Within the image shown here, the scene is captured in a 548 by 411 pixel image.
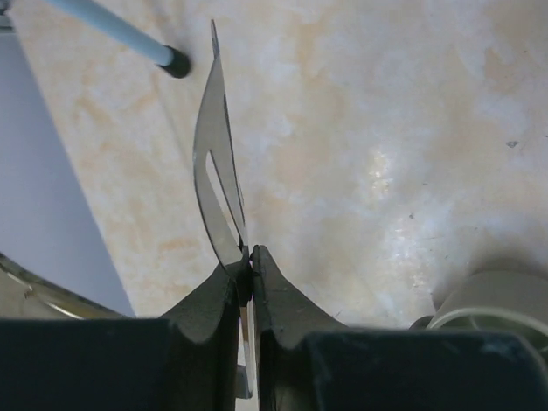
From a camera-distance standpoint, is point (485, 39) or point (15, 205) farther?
point (15, 205)

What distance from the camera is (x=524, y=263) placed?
0.203 metres

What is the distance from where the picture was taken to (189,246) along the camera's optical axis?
37.2 centimetres

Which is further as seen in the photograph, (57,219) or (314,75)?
(57,219)

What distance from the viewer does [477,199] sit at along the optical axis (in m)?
0.206

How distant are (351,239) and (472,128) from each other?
0.100 m

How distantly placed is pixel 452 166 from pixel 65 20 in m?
0.389

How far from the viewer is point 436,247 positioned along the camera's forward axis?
227 millimetres

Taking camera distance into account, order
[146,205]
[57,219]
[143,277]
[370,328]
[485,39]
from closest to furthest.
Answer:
[485,39] → [370,328] → [146,205] → [143,277] → [57,219]

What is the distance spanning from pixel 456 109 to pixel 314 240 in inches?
4.99

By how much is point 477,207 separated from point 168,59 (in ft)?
0.724

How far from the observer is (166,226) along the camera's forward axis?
0.384 meters

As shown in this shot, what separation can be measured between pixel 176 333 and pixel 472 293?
183 mm

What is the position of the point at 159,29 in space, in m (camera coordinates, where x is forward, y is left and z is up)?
(0.299, 0.093, 0.143)

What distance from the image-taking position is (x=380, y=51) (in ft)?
0.684

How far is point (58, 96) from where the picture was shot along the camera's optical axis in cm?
43.1

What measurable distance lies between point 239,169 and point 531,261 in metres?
0.196

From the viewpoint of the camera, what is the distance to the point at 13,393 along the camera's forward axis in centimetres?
2.9

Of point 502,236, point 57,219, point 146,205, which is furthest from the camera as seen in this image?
point 57,219

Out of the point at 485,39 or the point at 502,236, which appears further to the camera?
the point at 502,236

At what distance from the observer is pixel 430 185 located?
21.7cm

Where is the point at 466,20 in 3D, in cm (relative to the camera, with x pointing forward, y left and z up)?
(18.2, -9.0, 8.7)

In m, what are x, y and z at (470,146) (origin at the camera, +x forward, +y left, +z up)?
(0.199, -0.100, 0.030)
